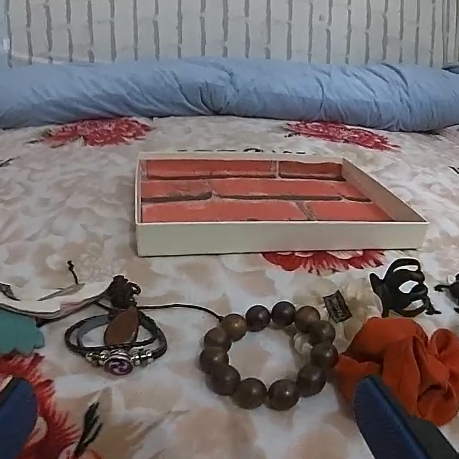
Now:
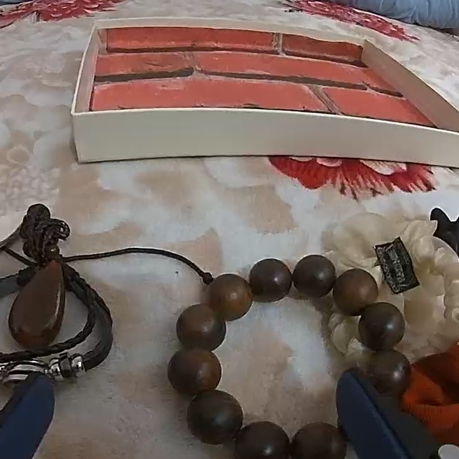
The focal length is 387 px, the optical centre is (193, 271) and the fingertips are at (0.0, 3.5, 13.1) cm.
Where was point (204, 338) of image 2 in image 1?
[219, 343]
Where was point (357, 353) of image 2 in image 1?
[307, 349]
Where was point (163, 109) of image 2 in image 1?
[191, 223]
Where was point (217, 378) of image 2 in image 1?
[226, 361]
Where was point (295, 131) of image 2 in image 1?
[282, 235]
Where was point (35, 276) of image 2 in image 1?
[120, 314]
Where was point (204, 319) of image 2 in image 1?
[219, 334]
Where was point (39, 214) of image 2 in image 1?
[121, 280]
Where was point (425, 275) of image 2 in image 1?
[354, 309]
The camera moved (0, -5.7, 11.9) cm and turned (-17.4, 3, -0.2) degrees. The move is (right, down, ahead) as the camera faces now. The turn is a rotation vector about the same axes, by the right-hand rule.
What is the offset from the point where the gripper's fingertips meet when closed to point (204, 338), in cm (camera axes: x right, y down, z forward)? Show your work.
Match in image 1: (219, 343)
Lens distortion: small
Without the rotation = (219, 343) rotated by (17.4, -3, 0.2) degrees = (198, 224)
Parallax in y = 224 − 338 = -114 px
Pixels from centre = 224 − 271 = -47 px
Depth = (focal length × move down − pixels from centre × move ahead) ÷ parallax = (387 × (-5.7) − (-47) × 11.9) ÷ (-114) = (-2205.9 − (-559.3)) ÷ (-114) = -1646.6 ÷ (-114) = 14.4 cm
Right of the camera = (x − centre x) × depth ÷ focal length = (204 − 193) × 14.4 ÷ 387 = 0.4 cm
Down from the camera = (y − centre y) × depth ÷ focal length = (338 − 271) × 14.4 ÷ 387 = 2.5 cm
Offset = (right, down, depth) − fingertips = (0.4, 2.5, 14.4) − (0.0, 3.5, 13.1) = (0.4, -1.0, 1.3) cm
Between the fingers? no
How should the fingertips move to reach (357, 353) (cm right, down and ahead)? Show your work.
Match in image 1: (307, 349)
Lens distortion: large, but it mostly cancels out here
Without the rotation = (307, 349) rotated by (17.4, -3, 0.2) degrees = (284, 230)
Parallax in y = 230 − 353 = -123 px
Pixels from centre = 230 − 271 = -41 px
Depth = (focal length × move down − pixels from centre × move ahead) ÷ parallax = (387 × (-5.7) − (-41) × 11.9) ÷ (-123) = (-2205.9 − (-487.9)) ÷ (-123) = -1718 ÷ (-123) = 14.0 cm
Right of the camera ≈ 6.4 cm
Down from the camera ≈ 3.2 cm
Offset = (right, down, depth) − fingertips = (6.4, 3.2, 14.0) − (0.0, 3.5, 13.1) = (6.4, -0.3, 0.9) cm
Between the fingers? no
